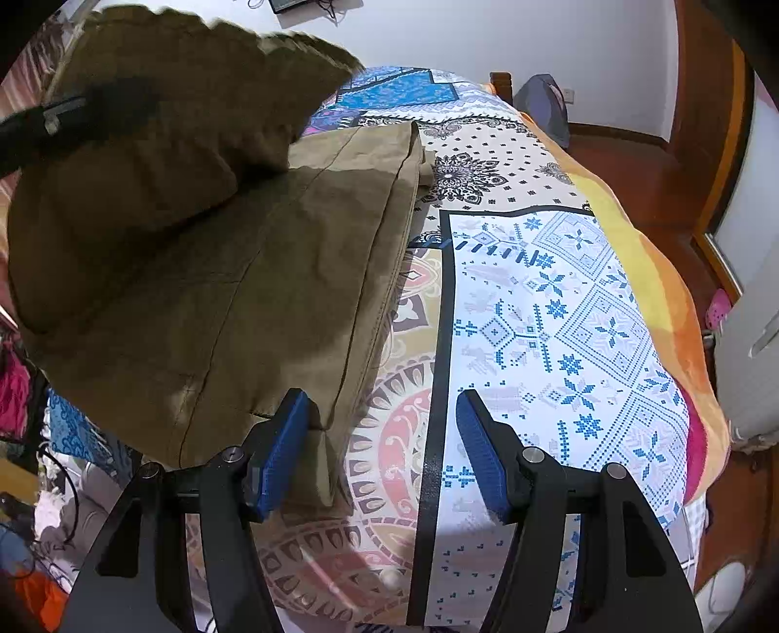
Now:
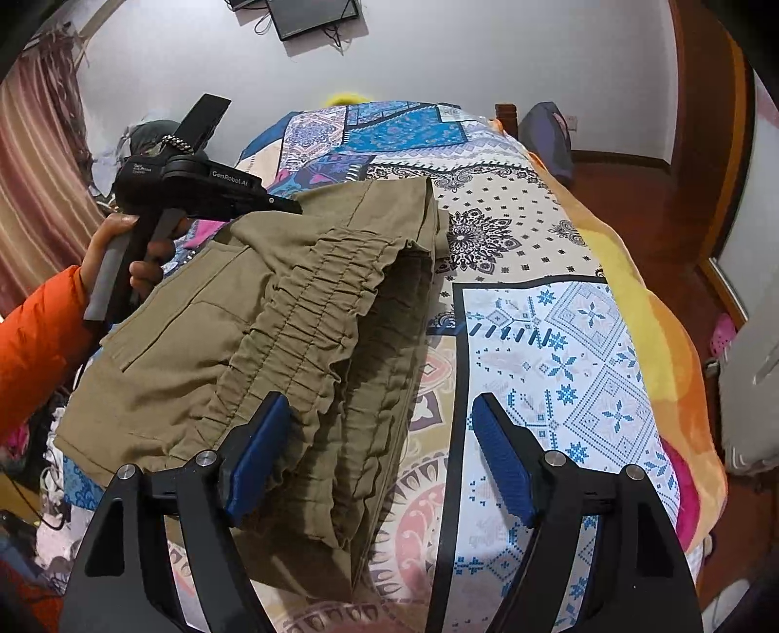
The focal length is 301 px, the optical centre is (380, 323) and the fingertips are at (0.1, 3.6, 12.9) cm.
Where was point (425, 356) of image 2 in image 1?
[410, 264]
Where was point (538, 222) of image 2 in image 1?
[525, 164]
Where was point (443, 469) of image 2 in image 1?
[430, 374]
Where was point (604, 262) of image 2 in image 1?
[592, 200]
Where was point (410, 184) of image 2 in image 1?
[397, 127]
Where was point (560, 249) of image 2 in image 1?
[546, 185]
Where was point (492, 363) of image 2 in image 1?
[479, 273]
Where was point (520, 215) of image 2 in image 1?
[507, 158]
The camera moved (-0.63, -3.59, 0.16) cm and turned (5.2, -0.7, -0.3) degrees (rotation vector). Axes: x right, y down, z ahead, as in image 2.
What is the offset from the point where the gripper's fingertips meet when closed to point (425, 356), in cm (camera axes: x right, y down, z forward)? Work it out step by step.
In image 1: (410, 264)
Lens distortion: small
Corrected for the turn = (410, 264) rotated by (-5.2, 0.7, 0.3) degrees = (414, 292)
Parallax in y = 292 - 356 = -64 px
Pixels from centre = 292 - 323 = -31 px
Depth = (focal length * move down - pixels from centre * move ahead) / parallax = (301 * (-3.59) - (-31) * 0.16) / (-64) = (-1080.59 - (-4.96)) / (-64) = -1075.63 / (-64) = 16.8 cm
Right of the camera = (x - centre x) * depth / focal length = (425 - 380) * 16.8 / 301 = 2.5 cm
Down from the camera = (y - centre y) * depth / focal length = (356 - 323) * 16.8 / 301 = 1.8 cm
Offset = (right, down, depth) - fingertips = (2.5, 1.8, 16.8) - (0.1, 3.6, 12.9) = (2.4, -1.8, 3.9) cm
Between the fingers? no
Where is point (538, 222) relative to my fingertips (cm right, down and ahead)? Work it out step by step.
In image 1: (525, 164)
Lens distortion: too large to triangulate
Depth ≈ 24.7 cm
Right of the camera ≈ 15.1 cm
Down from the camera ≈ -9.6 cm
Offset = (right, down, depth) - fingertips = (15.1, -9.6, 24.7) - (0.1, 3.6, 12.9) = (15.0, -13.2, 11.8) cm
Between the fingers? no
